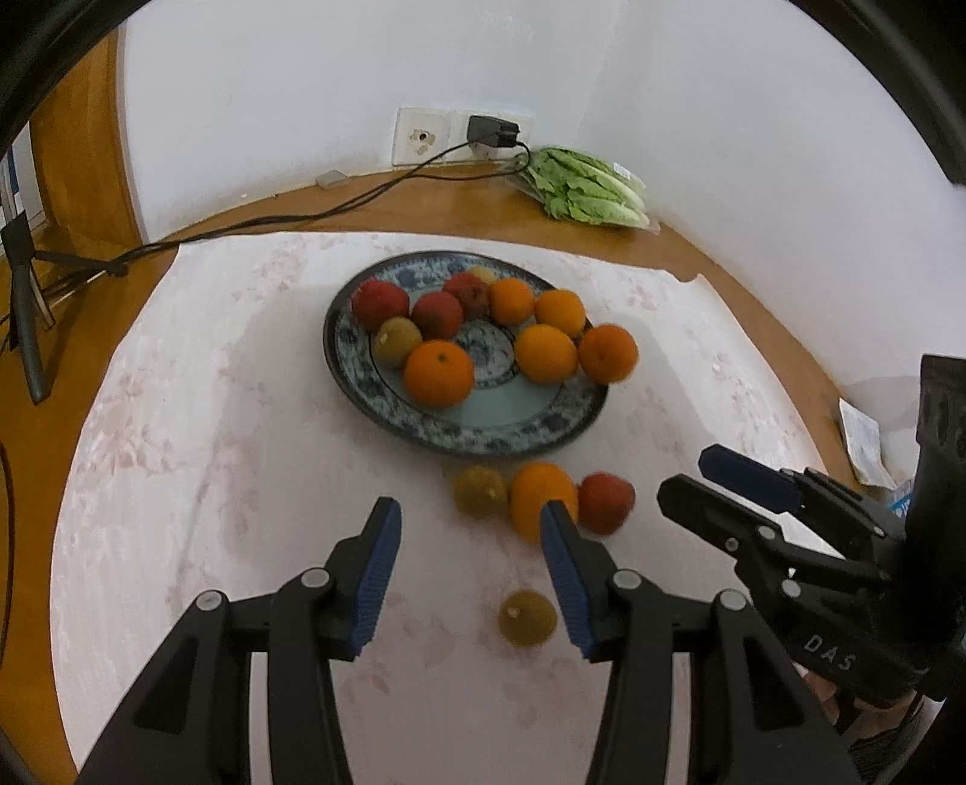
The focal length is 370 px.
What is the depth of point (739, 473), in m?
0.140
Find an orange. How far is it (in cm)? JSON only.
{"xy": [438, 377], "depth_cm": 17.6}
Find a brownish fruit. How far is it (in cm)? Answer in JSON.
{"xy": [605, 497], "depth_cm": 16.1}
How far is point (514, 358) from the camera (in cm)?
22.9
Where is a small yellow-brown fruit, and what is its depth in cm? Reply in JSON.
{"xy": [528, 617], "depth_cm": 12.8}
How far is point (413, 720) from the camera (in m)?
0.108
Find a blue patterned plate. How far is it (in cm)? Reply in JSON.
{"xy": [511, 415], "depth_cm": 20.2}
